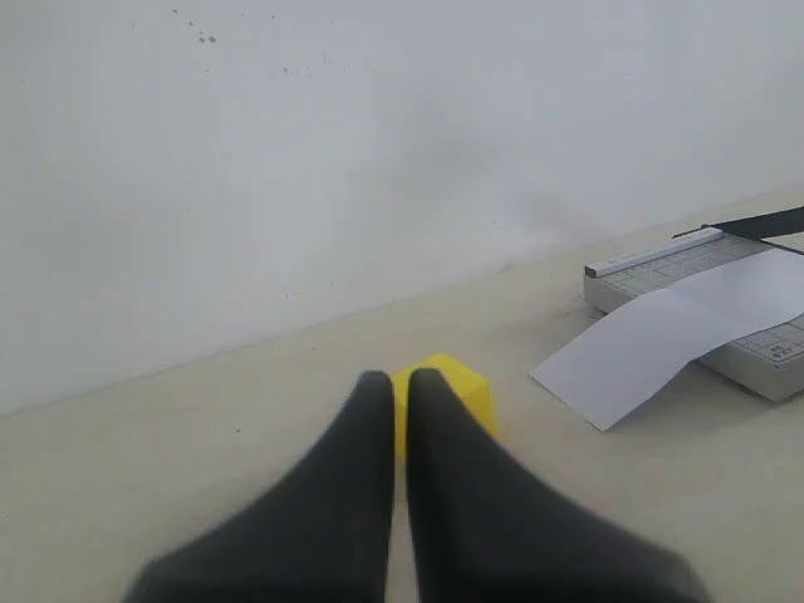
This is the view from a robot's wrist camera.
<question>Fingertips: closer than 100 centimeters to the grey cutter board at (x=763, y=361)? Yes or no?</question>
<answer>yes</answer>
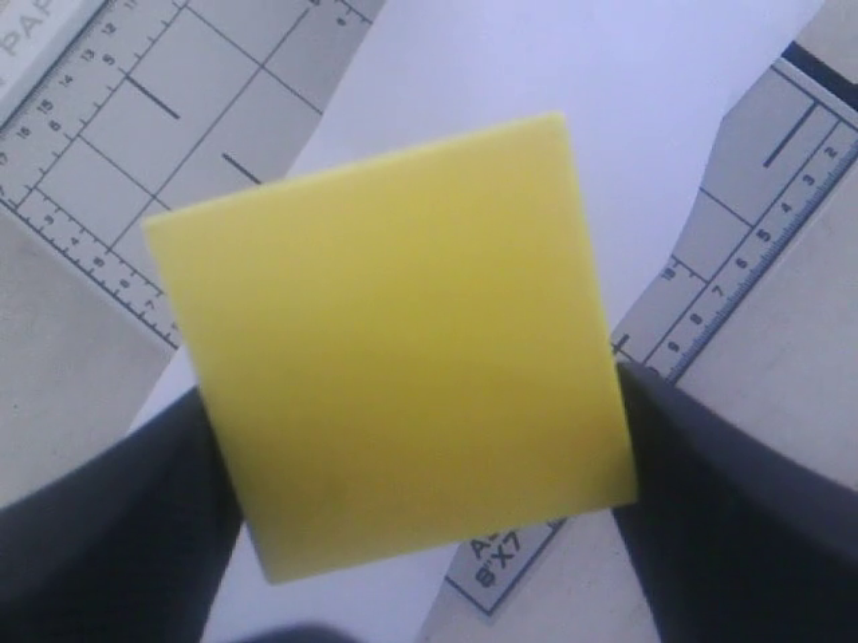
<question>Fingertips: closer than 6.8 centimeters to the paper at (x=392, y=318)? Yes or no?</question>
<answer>yes</answer>
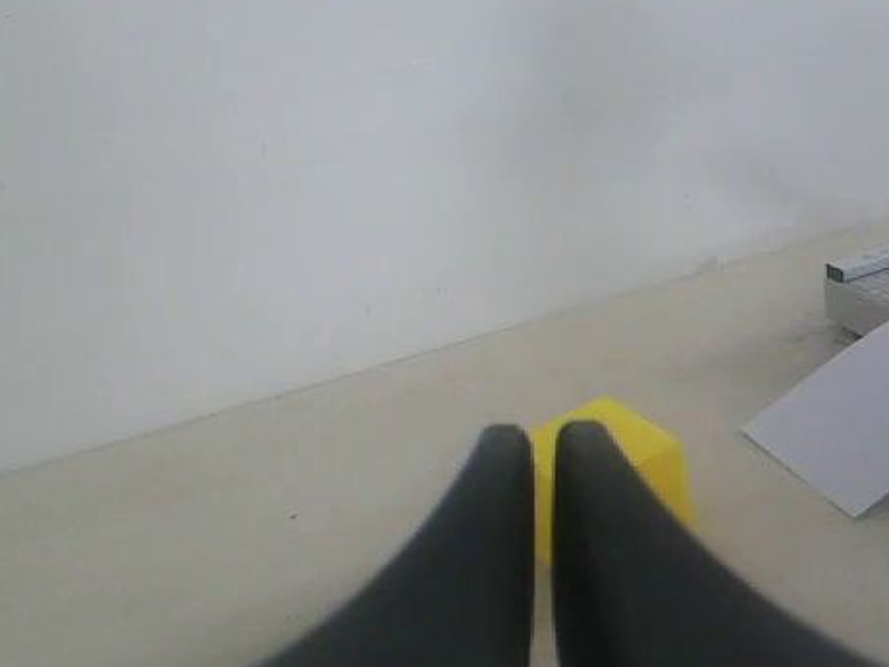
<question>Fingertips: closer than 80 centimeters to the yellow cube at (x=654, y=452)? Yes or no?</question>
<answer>yes</answer>
